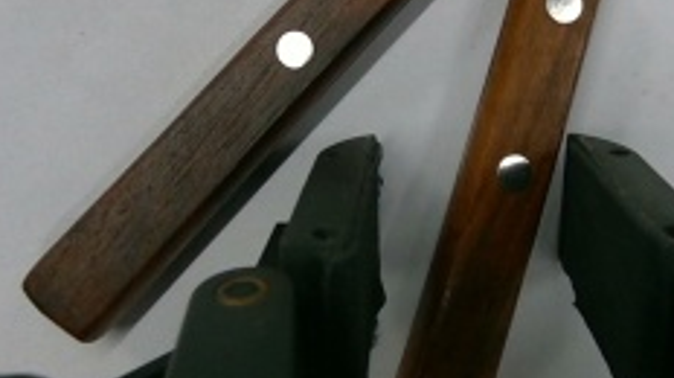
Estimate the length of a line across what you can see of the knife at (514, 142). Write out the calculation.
Actual size ≈ 1.4 cm
Edges: (472, 131), (556, 154)
Size in the image = √((556 − 472)² + (154 − 131)²) = 87 px
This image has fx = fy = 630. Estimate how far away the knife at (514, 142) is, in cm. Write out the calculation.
Distance = focal length × actual size ÷ size in the image = 630 × 1.4 ÷ 87 = 10.1 cm
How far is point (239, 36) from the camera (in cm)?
11.0
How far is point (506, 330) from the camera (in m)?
0.104
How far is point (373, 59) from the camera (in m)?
0.109
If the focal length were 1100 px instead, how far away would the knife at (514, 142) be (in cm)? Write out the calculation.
Distance = focal length × actual size ÷ size in the image = 1100 × 1.4 ÷ 87 = 17.7 cm
